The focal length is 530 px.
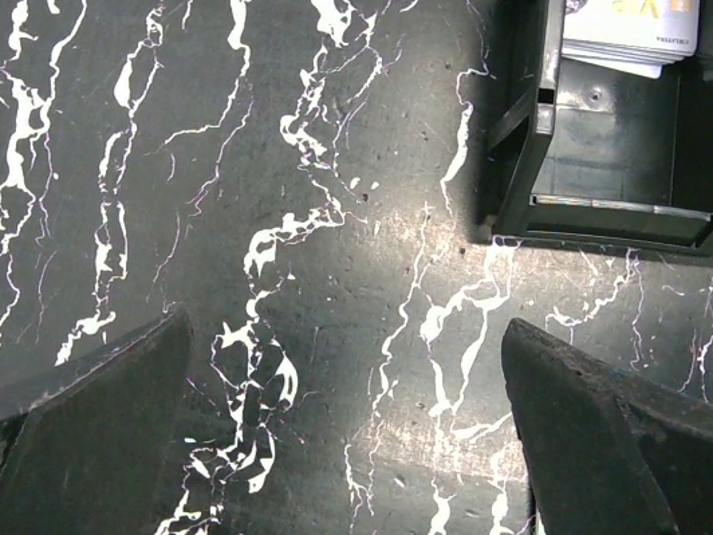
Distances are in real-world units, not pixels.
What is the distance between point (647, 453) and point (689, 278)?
275 mm

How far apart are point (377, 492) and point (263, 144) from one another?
0.686ft

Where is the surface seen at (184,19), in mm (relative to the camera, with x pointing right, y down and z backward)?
(-101, -146, -304)

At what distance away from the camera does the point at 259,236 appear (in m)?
0.301

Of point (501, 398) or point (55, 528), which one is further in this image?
point (501, 398)

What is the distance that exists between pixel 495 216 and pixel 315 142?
11.2 centimetres

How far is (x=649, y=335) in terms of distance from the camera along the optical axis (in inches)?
11.91

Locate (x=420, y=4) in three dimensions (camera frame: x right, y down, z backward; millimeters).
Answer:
(38, -155, -307)

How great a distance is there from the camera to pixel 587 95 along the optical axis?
0.305 meters

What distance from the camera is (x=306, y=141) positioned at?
303 millimetres

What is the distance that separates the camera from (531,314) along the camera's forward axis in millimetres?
302

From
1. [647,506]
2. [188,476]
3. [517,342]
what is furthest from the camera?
[188,476]

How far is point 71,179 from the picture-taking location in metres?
0.300

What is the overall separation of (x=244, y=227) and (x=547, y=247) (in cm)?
17.5

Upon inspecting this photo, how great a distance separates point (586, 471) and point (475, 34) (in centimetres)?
27.6

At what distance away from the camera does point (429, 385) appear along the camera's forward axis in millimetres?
299

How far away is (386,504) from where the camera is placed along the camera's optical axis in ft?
0.973

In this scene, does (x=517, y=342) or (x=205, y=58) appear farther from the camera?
(x=205, y=58)

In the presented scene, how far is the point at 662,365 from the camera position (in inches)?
11.89

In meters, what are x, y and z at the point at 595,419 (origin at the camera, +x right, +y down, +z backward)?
(0.042, 0.027, -0.092)

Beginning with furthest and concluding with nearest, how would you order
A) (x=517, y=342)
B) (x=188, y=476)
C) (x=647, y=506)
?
(x=188, y=476) > (x=517, y=342) > (x=647, y=506)

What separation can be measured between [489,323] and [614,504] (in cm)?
21.9

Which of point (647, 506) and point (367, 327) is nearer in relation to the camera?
point (647, 506)
